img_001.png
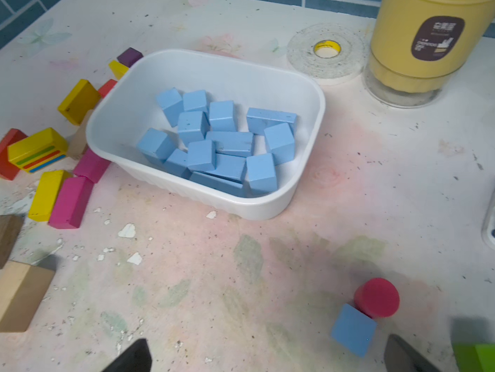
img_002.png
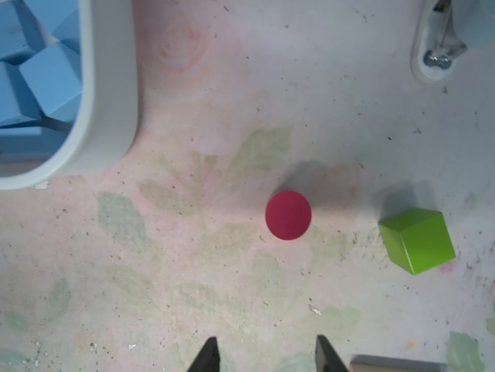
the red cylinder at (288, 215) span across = 2.9cm
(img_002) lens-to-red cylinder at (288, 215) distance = 15.0cm
